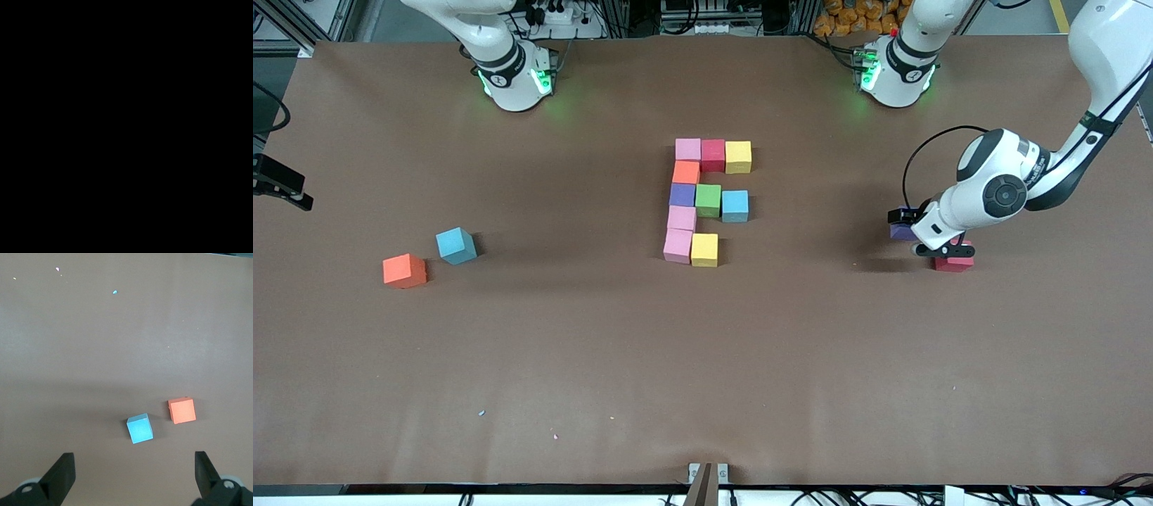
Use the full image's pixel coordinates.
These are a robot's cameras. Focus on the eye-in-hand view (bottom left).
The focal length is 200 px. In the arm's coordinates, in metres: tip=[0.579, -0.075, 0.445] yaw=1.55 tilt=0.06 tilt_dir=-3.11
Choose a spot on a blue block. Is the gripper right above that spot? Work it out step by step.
Blue block: pixel (140, 428)
Spot straight below the gripper: (144, 391)
Offset right in the picture ≈ -0.012 m
Offset up in the picture ≈ -0.097 m
Picture right, in the arm's axes = (cos(yaw), sin(yaw)) = (cos(1.55), sin(1.55)) = (0.021, 1.000)
Picture up, in the arm's axes = (-sin(yaw), cos(yaw)) = (-1.000, 0.021)
Move = offset right · picture right + offset up · picture up = -0.012 · (0.021, 1.000) + (-0.097) · (-1.000, 0.021) = (0.097, -0.014) m
Goal = tip + move = (0.579, -0.075) + (0.097, -0.014) = (0.676, -0.089) m
Length of the move = √(0.097² + (-0.014)²) = 0.098 m
Lined up (within 0.02 m)? 0.098 ≥ 0.02, so no
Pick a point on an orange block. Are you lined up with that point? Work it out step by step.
Orange block: pixel (182, 410)
Spot straight below the gripper: (144, 391)
Offset right in the picture ≈ 0.103 m
Offset up in the picture ≈ -0.048 m
Picture right, in the arm's axes = (cos(yaw), sin(yaw)) = (cos(1.55), sin(1.55)) = (0.021, 1.000)
Picture up, in the arm's axes = (-sin(yaw), cos(yaw)) = (-1.000, 0.021)
Move = offset right · picture right + offset up · picture up = 0.103 · (0.021, 1.000) + (-0.048) · (-1.000, 0.021) = (0.050, 0.102) m
Goal = tip + move = (0.579, -0.075) + (0.050, 0.102) = (0.629, 0.027) m
Length of the move = √(0.050² + 0.102²) = 0.114 m
Lined up (within 0.02 m)? 0.114 ≥ 0.02, so no
